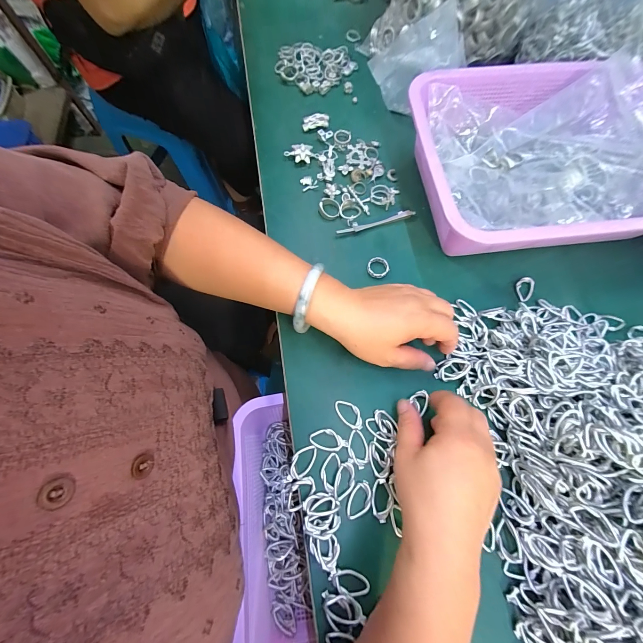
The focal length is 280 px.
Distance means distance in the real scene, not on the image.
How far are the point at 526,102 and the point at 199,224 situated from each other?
1.352 feet

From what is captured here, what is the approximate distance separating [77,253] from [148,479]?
14.2 centimetres

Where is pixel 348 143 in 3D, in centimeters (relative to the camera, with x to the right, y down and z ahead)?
(3.7, -24.2, 37.9)

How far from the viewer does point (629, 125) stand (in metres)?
0.288

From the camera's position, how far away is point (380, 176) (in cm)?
36.5

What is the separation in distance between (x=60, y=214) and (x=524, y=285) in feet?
1.403

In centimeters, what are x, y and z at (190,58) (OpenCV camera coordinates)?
(-29.7, -59.9, 63.4)

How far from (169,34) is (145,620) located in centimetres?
91.0

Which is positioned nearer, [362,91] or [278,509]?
[278,509]

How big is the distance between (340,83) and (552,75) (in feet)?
0.874

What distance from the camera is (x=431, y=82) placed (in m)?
0.310

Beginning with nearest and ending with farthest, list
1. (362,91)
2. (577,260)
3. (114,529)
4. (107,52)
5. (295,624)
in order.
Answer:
(114,529) → (295,624) → (577,260) → (362,91) → (107,52)

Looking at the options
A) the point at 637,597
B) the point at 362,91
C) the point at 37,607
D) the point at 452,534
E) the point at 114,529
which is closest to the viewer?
the point at 37,607

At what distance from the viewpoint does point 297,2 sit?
1.616ft

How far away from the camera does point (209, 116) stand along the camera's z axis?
0.689 meters

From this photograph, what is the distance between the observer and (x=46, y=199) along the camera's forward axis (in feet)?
0.572

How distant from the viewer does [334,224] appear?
0.344m

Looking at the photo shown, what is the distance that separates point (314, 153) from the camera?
1.210 ft

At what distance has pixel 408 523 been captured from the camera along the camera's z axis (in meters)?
0.190

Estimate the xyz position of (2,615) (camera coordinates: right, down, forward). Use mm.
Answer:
(-121, 112, 106)

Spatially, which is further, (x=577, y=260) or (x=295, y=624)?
(x=577, y=260)

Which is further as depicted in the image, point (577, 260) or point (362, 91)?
point (362, 91)

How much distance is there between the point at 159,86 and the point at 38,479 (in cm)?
82.0
